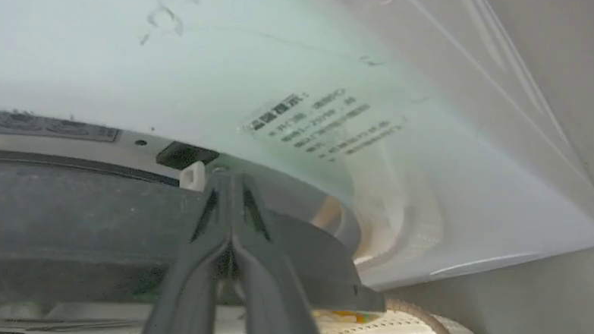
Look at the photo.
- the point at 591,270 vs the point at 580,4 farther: the point at 580,4
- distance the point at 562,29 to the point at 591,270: 297 mm
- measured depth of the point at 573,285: 464 mm
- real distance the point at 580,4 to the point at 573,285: 345 mm
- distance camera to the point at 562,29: 533 mm
